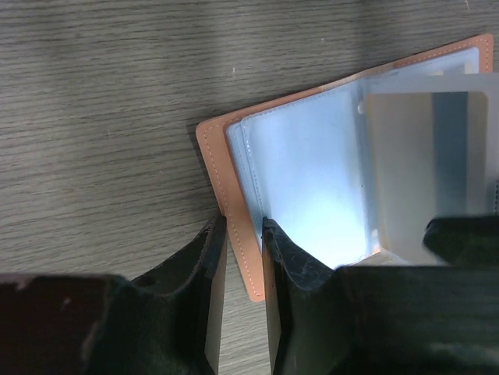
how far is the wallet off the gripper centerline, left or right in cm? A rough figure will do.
5 centimeters to the right.
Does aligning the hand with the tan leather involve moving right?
Nope.
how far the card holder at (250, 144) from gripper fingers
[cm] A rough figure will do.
4 centimeters in a straight line.
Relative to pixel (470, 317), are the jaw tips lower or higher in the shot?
In the shot, the jaw tips appear higher than pixel (470, 317).
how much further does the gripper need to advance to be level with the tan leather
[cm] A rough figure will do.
2 centimeters ahead.
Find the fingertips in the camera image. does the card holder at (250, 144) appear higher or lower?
In the camera image, the card holder at (250, 144) appears higher than the fingertips.
